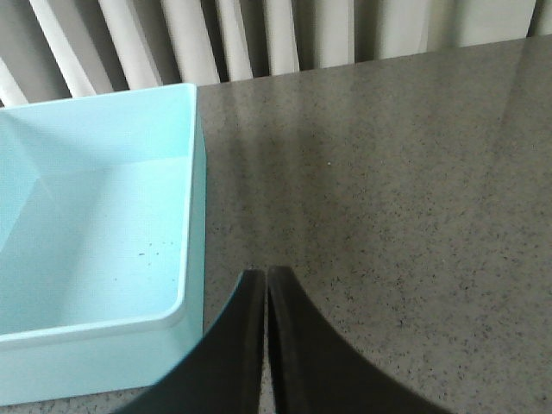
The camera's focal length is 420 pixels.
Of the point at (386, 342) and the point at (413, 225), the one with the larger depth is the point at (413, 225).
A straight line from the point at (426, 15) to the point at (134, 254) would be 56.2 cm long.
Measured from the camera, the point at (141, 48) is 65.4 cm away.
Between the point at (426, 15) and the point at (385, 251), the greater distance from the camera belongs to the point at (426, 15).
